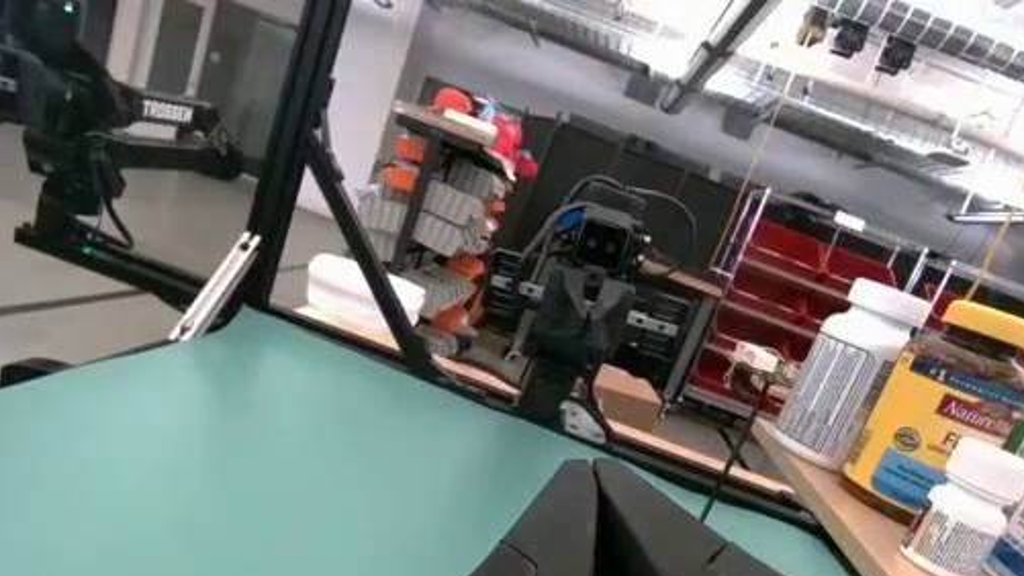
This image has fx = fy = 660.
Can u tell how long the small white bottle at (955, 532) is
Roughly is fine. 3 in
How far is it from the blue-edged label at (904, 478) over to the small white bottle at (955, 532)? Roughly is fine. 3 in
